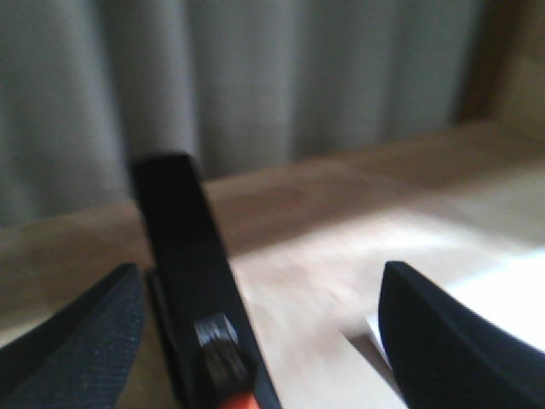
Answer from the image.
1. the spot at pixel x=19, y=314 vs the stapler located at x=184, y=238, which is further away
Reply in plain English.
The spot at pixel x=19, y=314 is farther.
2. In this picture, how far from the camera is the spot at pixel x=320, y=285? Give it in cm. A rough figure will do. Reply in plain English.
Around 28 cm.
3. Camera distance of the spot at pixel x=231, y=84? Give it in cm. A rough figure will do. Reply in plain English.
Maybe 42 cm.
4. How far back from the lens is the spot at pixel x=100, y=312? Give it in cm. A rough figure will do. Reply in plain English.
9 cm or so.
